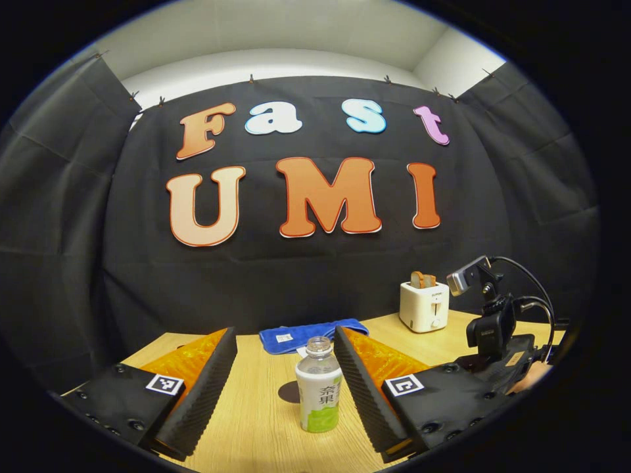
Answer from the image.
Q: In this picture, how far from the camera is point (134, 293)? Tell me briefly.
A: Point (134, 293) sits about 53.2 cm away.
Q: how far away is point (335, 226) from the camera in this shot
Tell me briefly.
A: Point (335, 226) sits about 68.1 cm away.
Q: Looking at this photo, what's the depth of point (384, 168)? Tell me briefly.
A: 73.2 cm.
